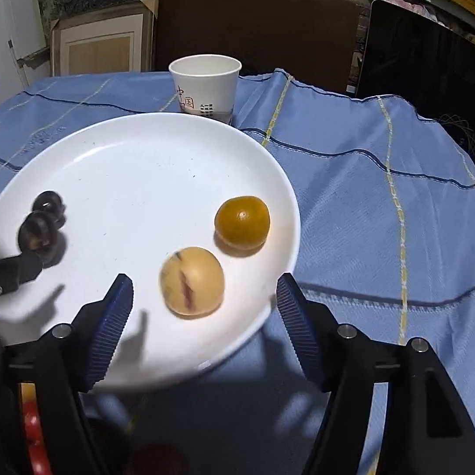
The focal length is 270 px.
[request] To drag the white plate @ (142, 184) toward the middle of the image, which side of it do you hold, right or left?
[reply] right
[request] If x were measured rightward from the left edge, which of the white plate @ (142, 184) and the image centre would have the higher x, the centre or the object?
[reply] the centre
